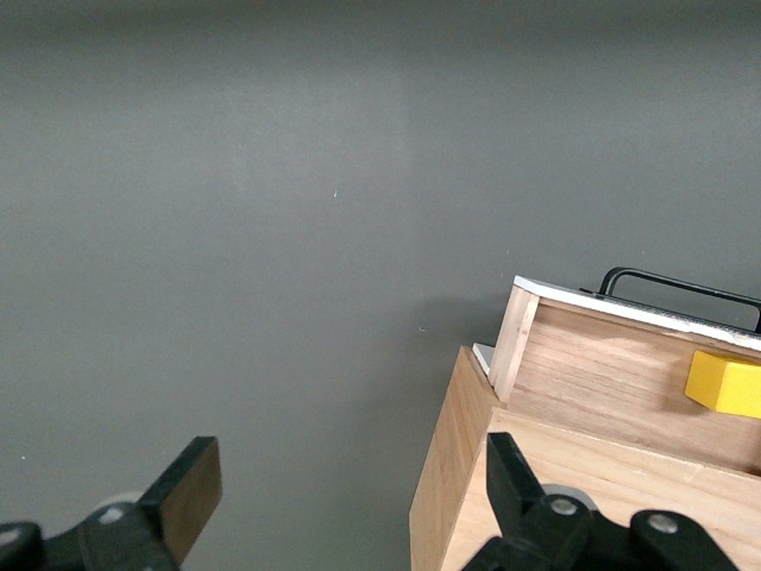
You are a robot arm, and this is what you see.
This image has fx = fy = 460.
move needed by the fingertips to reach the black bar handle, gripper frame 24.3 centimetres right, 4.3 centimetres up, 31.6 centimetres forward
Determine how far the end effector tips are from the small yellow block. roughly 42.5 centimetres
